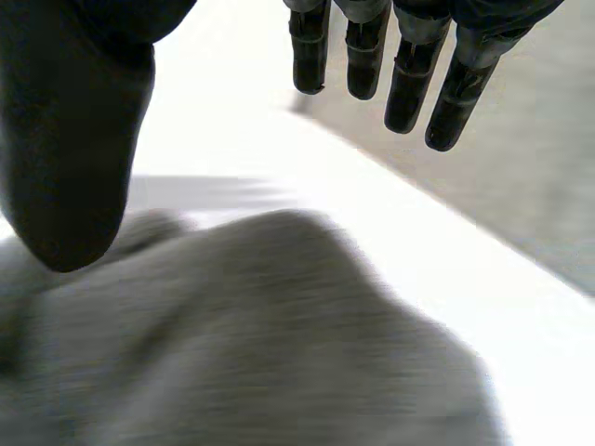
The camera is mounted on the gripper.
Seen from the camera, of pixel (x=374, y=220) and pixel (x=332, y=75) the further one is pixel (x=332, y=75).
Seen from the camera, of pixel (x=573, y=200) and pixel (x=568, y=324) the further one is pixel (x=573, y=200).
Seen from the camera, of pixel (x=545, y=325) and pixel (x=365, y=113) the further one is pixel (x=365, y=113).
The distance from the camera to pixel (x=551, y=296) is 496 millimetres.
Measured in 3D, the distance from pixel (x=551, y=296) to pixel (x=332, y=75) is 634 millimetres.
The vector from pixel (x=374, y=220) to pixel (x=545, y=325) has a length of 238 millimetres.
